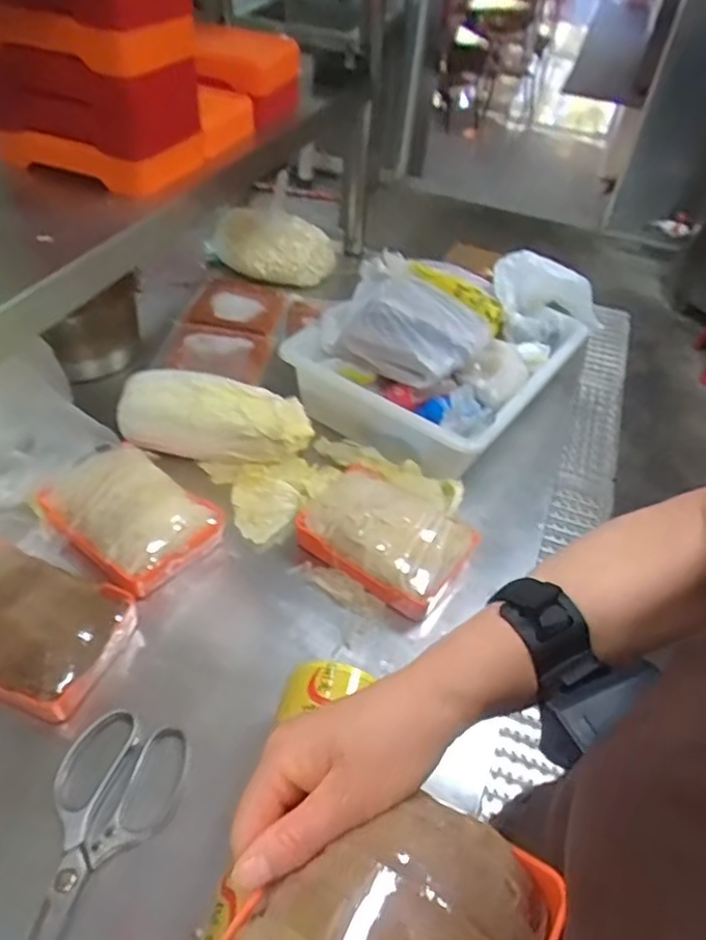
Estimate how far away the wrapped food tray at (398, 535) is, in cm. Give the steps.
Endpoints: (319, 494), (452, 582)
Actual size ≈ 17.0 cm
Size in the image = √((452 − 319)² + (582 − 494)²) = 159 px
Focal length ≈ 640 px
Depth = focal length × actual size / size in the image = 640 × 17.0 / 159 = 68.4 cm
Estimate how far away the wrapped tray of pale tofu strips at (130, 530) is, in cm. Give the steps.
Endpoints: (74, 466), (187, 566)
Actual size ≈ 15.6 cm
Size in the image = √((187 − 74)² + (566 − 466)²) = 151 px
Depth = focal length × actual size / size in the image = 640 × 15.6 / 151 = 66.1 cm
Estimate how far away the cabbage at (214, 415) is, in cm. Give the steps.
Endpoints: (119, 398), (312, 438)
Actual size ≈ 23.1 cm
Size in the image = √((312 − 119)² + (438 − 398)²) = 197 px
Depth = focal length × actual size / size in the image = 640 × 23.1 / 197 = 75.0 cm
